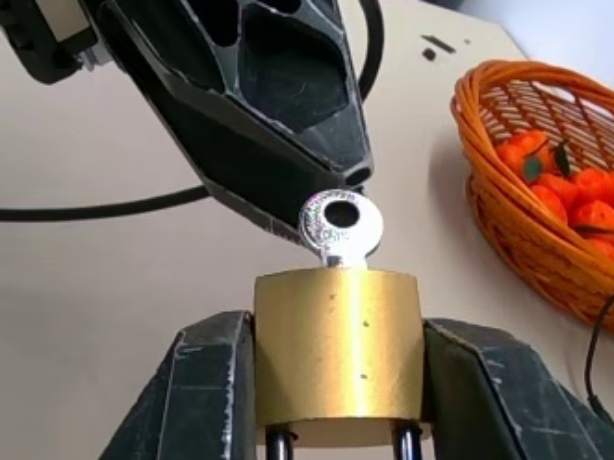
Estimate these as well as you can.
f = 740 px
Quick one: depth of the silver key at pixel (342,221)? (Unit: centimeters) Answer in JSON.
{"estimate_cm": 10.8}
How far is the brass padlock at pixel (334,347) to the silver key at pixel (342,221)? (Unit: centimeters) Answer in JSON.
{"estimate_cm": 2.0}
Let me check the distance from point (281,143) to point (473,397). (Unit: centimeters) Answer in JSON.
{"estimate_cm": 4.4}
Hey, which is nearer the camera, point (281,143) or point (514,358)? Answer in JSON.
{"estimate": "point (514,358)"}
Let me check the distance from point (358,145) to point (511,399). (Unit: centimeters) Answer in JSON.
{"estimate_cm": 4.4}
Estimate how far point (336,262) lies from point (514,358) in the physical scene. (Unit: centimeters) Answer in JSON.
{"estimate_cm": 3.0}
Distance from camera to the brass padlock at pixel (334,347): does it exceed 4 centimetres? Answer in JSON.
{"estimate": true}
